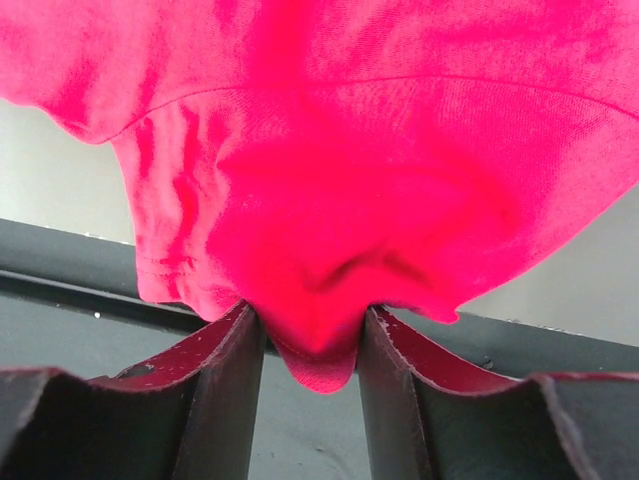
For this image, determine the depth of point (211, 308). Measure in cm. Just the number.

15.5

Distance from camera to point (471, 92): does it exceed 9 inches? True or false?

false

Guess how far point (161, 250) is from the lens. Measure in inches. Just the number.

6.2

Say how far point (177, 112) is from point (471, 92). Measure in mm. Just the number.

103

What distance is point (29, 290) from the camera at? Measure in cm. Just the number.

19.8

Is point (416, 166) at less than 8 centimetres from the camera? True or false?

false

